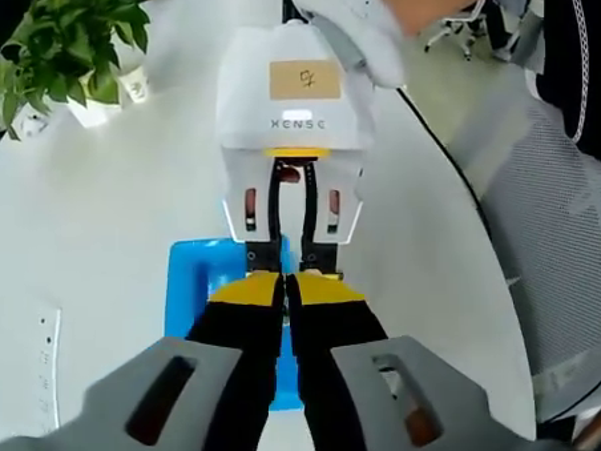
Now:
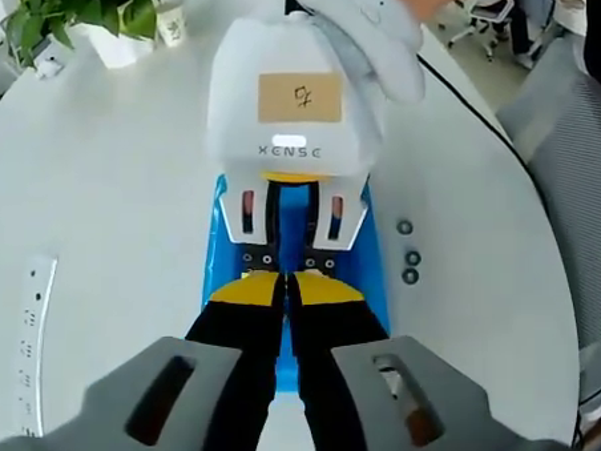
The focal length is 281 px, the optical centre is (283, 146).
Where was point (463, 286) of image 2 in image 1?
[392, 326]
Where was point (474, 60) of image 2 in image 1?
[451, 59]
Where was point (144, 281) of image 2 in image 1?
[128, 324]
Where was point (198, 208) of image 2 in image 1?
[164, 263]
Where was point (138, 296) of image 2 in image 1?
[125, 335]
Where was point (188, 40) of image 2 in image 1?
[153, 96]
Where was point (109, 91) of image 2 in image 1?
[87, 151]
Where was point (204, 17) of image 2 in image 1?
[168, 66]
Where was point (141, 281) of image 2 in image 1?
[126, 324]
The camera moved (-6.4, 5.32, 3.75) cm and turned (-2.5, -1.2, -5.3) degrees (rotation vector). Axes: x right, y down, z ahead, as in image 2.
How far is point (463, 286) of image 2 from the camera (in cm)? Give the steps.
In image 1: (392, 326)
Lens distortion: too large to triangulate
Depth ≈ 19.0 cm
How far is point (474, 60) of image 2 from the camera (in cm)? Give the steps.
In image 1: (451, 59)
Lens distortion: too large to triangulate
Depth ≈ 169.5 cm
